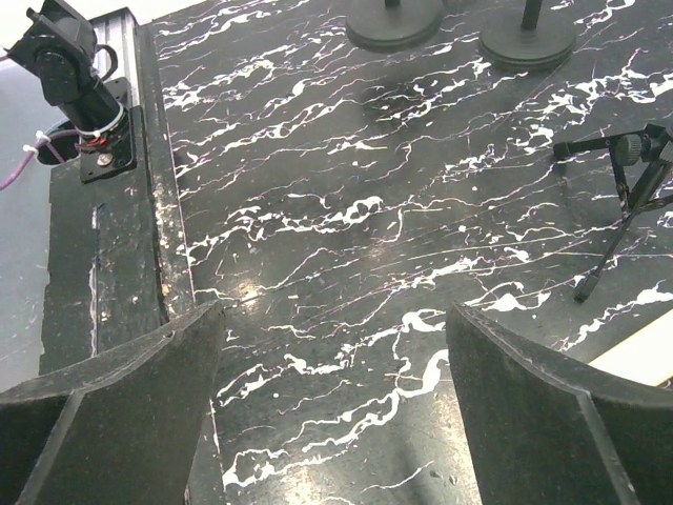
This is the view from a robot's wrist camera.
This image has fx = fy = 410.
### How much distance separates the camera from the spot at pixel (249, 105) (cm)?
52.5 centimeters

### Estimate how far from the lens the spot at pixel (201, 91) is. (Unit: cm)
56.1 centimeters

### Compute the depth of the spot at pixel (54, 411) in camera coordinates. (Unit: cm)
6.0 centimeters

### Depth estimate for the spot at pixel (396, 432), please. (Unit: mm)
299 millimeters

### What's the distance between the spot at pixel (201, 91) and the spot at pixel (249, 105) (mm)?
89 millimeters

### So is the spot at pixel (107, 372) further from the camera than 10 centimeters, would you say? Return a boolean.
false

